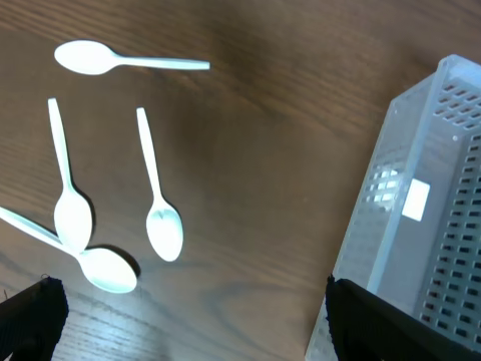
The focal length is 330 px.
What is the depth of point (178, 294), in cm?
34.7
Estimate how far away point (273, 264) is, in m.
0.359
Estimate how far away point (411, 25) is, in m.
0.408
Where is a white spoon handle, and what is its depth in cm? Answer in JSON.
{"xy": [53, 108], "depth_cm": 35.5}
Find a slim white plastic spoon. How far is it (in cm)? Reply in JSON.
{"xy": [108, 272], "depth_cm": 33.7}
